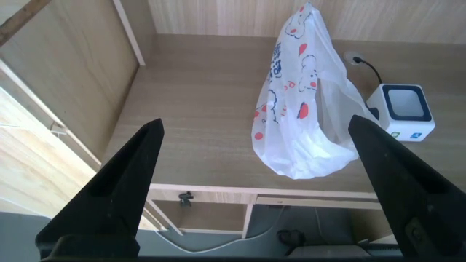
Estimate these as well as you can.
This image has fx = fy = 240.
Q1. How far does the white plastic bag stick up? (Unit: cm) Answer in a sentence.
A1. It stands 16.6 centimetres high.

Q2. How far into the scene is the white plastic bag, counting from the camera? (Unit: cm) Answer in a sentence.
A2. Its depth is about 40.3 centimetres.

